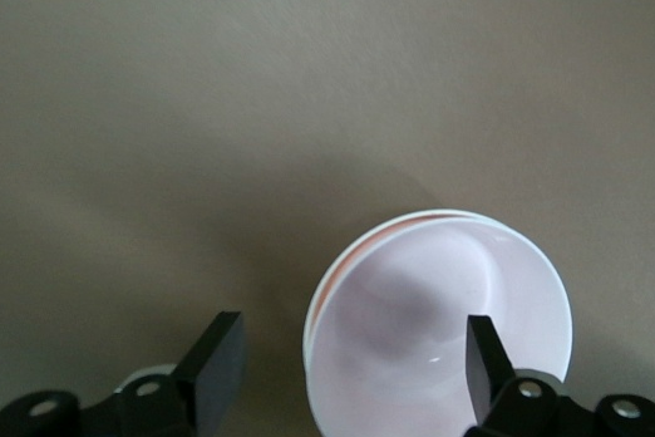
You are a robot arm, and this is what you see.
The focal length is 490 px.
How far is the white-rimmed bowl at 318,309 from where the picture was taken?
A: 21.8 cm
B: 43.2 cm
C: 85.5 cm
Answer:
A
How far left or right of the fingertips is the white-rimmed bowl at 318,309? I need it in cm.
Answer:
2.0 cm left
